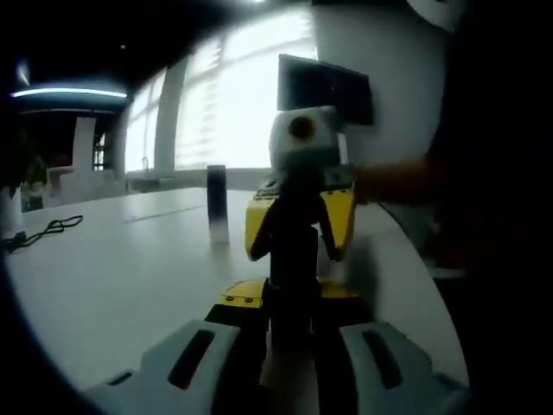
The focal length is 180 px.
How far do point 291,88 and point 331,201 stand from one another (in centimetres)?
93.9

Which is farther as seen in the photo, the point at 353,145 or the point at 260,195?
the point at 353,145

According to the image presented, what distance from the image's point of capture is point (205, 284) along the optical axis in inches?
6.99

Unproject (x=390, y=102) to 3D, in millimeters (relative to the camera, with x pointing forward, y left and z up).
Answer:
(931, -720, 643)

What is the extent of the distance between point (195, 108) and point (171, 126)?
1.805 feet

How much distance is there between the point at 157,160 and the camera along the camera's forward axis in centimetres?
224.4

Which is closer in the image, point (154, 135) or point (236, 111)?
point (236, 111)

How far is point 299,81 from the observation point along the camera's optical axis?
2.781ft

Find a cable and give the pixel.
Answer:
(39,233)

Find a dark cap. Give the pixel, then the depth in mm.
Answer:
(217, 191), 264 mm

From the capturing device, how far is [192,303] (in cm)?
14.2

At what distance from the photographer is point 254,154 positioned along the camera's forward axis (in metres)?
1.52

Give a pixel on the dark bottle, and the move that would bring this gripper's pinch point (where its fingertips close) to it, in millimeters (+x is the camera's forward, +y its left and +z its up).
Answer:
(292,259), offset (-25, -8, 17)

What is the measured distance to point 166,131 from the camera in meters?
2.08

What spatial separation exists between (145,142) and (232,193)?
2722 mm

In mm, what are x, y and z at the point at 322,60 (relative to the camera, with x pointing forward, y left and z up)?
(1102, -316, 1080)

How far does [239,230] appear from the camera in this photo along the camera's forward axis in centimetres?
36.1

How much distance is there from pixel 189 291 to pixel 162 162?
268.4cm

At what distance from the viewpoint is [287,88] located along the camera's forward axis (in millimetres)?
846

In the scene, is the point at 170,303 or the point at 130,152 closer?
the point at 170,303
